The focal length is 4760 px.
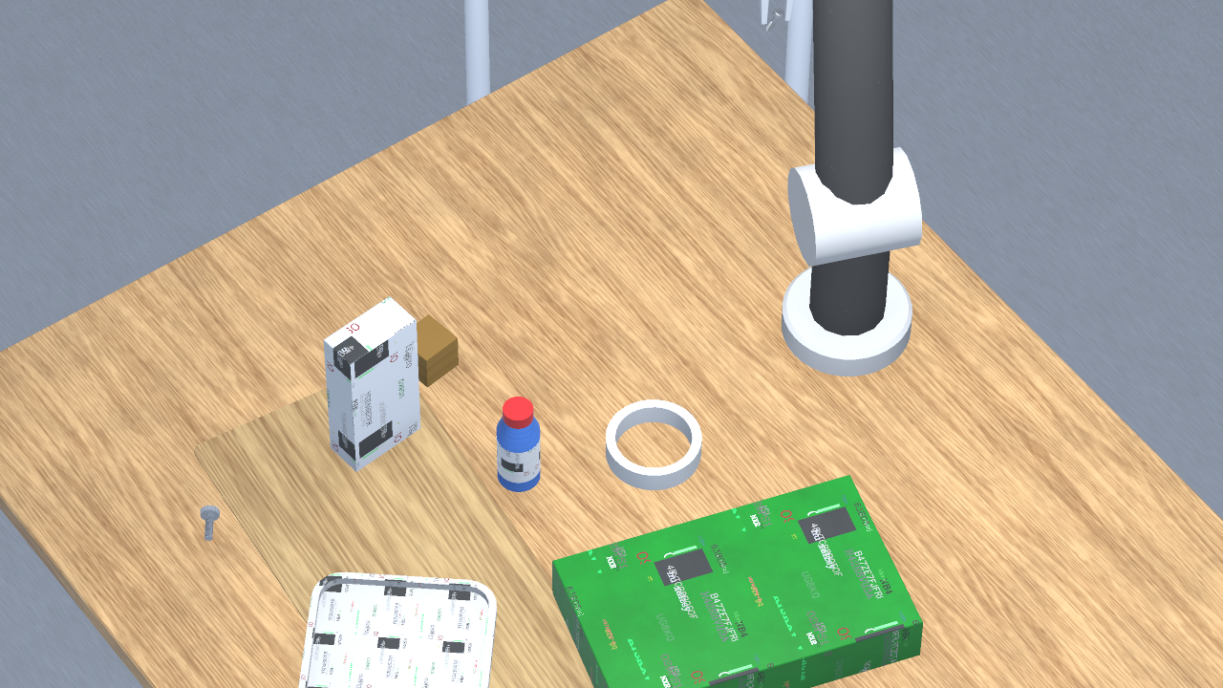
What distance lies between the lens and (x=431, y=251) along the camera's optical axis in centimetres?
487.6

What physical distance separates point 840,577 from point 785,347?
1.105 ft

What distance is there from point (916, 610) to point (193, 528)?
0.714 meters

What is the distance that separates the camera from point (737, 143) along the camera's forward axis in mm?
4972

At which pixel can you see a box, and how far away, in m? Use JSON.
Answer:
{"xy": [373, 383], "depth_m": 4.612}

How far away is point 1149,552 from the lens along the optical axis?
15.226ft

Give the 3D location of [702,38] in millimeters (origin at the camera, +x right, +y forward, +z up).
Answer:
(97, 5065, 325)

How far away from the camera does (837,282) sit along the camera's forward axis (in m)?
4.705

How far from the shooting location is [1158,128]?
19.178ft

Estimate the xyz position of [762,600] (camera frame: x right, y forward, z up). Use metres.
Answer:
(0.144, 4.531, -0.244)

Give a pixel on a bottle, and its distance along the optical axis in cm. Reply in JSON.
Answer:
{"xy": [518, 446], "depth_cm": 462.6}

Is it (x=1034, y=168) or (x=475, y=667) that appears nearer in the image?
(x=475, y=667)

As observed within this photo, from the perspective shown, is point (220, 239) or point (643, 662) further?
point (220, 239)

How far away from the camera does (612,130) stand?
16.347 ft

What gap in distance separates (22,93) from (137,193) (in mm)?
222

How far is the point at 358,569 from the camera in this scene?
4620 mm

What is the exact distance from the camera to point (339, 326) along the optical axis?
4814 mm

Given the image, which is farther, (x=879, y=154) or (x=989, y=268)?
(x=989, y=268)

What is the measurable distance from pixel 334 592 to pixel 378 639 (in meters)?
0.071
